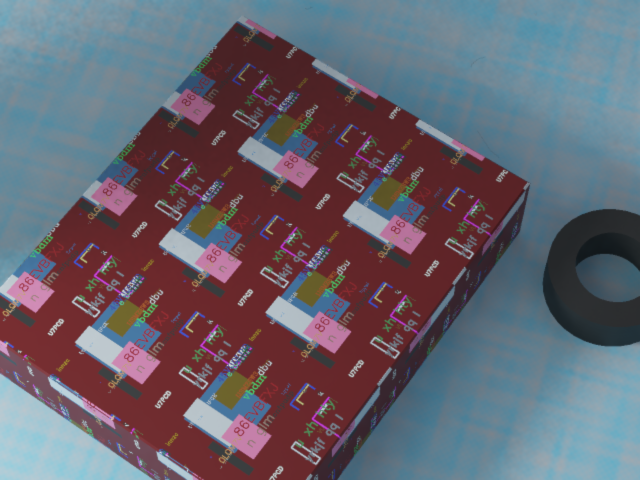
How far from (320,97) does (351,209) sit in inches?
2.16

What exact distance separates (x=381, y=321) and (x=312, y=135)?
8.9 cm

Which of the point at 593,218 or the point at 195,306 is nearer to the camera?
the point at 195,306

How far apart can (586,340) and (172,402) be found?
0.578 ft

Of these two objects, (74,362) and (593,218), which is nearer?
(74,362)

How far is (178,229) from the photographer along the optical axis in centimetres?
66.2

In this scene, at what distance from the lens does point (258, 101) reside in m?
0.69

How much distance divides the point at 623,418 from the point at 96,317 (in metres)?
0.21

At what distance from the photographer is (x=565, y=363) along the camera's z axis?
0.68 metres

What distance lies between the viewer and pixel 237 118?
2.251ft

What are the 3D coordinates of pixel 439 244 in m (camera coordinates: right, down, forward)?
(0.047, 0.002, 0.658)

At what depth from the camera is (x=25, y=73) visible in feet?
2.46

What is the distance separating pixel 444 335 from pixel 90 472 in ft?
0.51

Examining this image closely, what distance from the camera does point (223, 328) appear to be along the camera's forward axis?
64.1cm

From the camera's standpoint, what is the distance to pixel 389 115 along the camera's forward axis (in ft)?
2.25

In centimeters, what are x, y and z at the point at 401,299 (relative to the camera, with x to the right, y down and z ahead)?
(3.2, 2.3, 64.7)

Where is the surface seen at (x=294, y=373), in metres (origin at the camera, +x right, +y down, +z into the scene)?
(-0.010, 0.051, 0.632)

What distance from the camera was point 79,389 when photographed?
62.9 cm

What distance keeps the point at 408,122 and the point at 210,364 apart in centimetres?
13.4

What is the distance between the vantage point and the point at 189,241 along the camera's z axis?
2.162 feet
